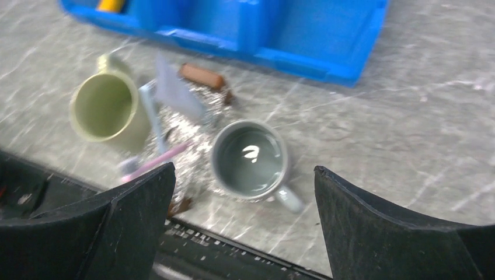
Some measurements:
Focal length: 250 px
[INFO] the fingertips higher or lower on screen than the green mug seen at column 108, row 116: lower
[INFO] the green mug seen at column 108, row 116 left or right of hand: left
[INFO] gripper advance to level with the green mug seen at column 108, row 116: 0.193 metres
